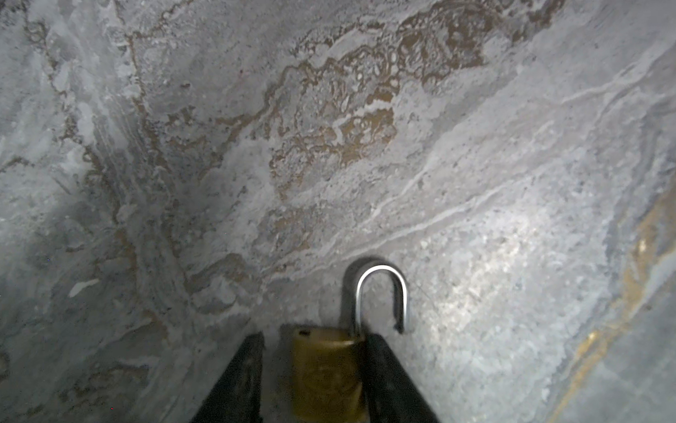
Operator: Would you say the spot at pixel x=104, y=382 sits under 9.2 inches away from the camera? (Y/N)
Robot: Y
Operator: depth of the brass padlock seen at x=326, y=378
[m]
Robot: 0.092
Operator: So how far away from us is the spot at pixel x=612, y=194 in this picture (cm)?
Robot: 9.8
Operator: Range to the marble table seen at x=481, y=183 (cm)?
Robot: 10.0
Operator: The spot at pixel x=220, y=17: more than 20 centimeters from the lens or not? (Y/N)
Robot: N
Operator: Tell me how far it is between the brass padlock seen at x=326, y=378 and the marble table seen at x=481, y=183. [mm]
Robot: 81
